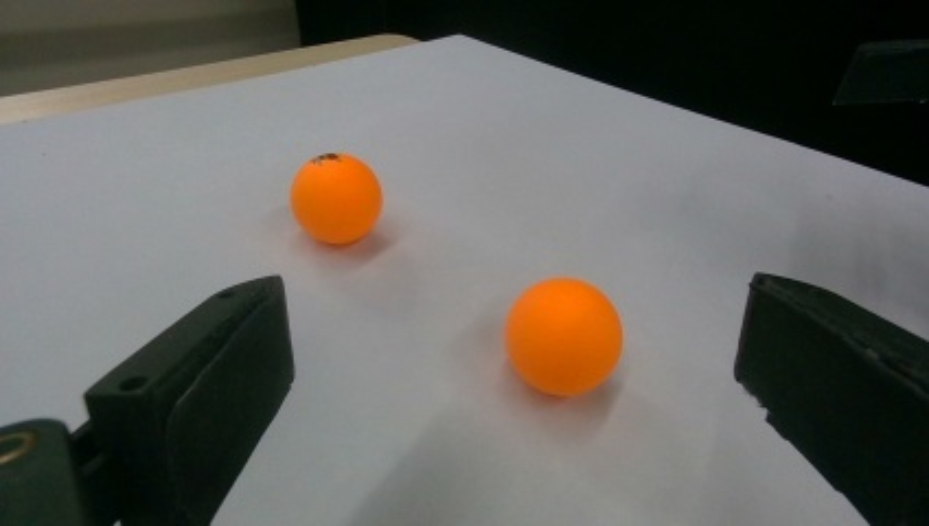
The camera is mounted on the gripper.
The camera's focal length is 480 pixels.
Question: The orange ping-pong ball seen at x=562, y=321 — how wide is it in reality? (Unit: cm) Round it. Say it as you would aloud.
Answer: four centimetres

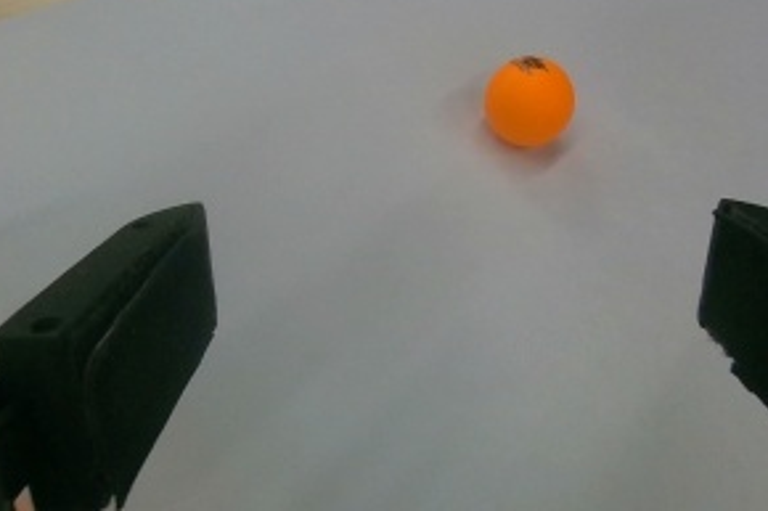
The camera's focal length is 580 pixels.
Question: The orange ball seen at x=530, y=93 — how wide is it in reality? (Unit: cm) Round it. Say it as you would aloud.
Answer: four centimetres

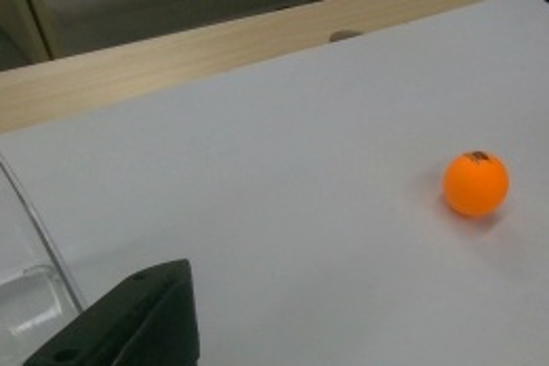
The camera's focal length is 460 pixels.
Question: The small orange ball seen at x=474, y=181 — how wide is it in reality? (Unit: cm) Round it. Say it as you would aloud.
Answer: four centimetres

